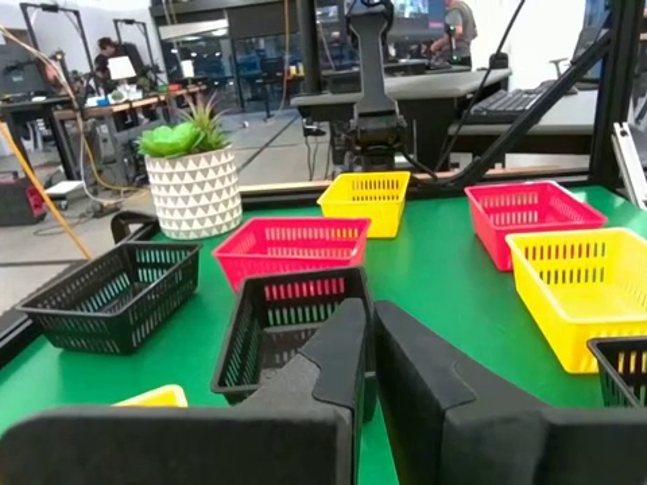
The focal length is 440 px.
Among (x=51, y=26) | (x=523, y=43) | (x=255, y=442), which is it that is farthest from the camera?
(x=523, y=43)

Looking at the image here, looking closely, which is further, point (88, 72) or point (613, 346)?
point (88, 72)

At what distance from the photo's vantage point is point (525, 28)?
202.38 inches

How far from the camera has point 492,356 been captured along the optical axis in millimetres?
347

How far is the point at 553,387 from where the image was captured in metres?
0.310

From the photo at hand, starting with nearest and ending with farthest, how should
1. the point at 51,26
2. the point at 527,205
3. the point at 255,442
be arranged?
1. the point at 255,442
2. the point at 527,205
3. the point at 51,26

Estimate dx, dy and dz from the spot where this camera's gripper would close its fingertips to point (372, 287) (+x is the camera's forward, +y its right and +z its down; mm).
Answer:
(366, 43, 29)

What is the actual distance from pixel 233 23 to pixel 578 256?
17.663ft

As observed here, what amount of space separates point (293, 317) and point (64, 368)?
0.213 metres

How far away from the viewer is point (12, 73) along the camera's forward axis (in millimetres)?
3703

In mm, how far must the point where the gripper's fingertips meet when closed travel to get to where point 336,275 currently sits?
297

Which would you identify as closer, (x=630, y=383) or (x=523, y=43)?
(x=630, y=383)

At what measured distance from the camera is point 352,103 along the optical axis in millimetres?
1114

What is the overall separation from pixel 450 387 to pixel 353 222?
0.447m

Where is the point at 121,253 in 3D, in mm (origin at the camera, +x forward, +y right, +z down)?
(518, -239, 14)

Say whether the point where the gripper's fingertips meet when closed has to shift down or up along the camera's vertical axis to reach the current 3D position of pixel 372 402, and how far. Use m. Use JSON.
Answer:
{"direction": "down", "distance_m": 0.092}

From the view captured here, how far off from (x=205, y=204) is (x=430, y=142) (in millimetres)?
590

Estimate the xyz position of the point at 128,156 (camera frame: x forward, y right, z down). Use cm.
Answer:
(464.2, -206.9, -90.9)

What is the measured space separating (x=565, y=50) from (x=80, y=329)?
6.138m

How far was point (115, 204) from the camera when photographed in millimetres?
4038

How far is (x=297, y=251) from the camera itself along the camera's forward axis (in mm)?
540

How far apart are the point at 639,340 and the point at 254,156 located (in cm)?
474.3

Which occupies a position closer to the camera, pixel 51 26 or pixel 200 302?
pixel 200 302

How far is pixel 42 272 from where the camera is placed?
2847mm

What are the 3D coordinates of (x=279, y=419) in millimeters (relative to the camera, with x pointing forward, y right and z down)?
(35, -3, 14)

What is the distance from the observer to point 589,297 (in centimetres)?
40.1

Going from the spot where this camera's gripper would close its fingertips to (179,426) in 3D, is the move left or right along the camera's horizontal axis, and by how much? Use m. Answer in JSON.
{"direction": "left", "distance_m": 0.022}
